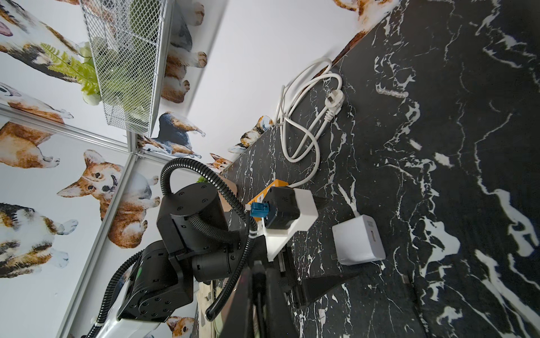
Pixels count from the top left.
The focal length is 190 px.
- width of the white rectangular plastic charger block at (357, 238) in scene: 5.6cm.
